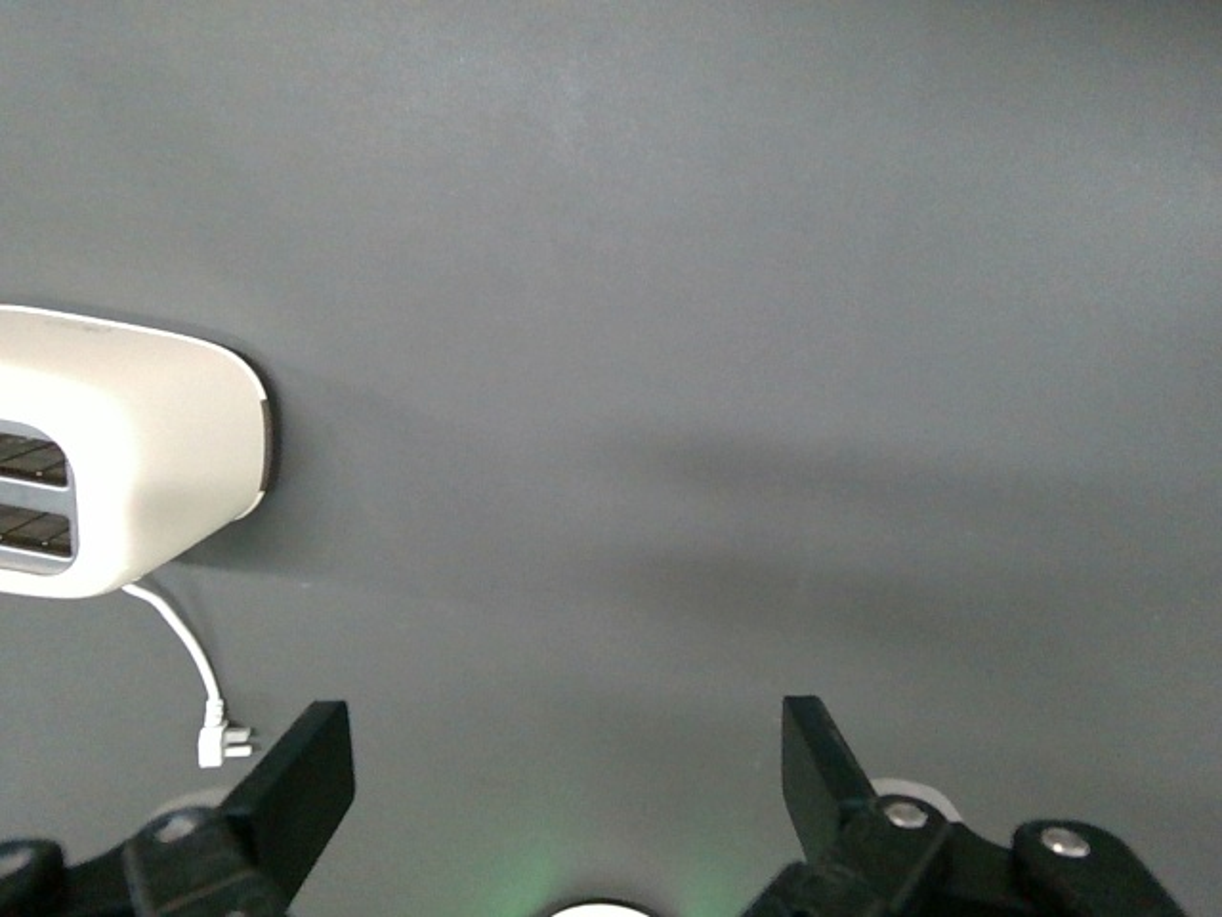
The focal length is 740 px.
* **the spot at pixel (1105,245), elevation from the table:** 0.0 centimetres
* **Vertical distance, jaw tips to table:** 37.1 centimetres
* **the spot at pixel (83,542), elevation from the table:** 16.5 centimetres
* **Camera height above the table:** 50.9 centimetres
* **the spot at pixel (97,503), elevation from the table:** 16.8 centimetres
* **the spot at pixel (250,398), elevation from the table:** 2.8 centimetres
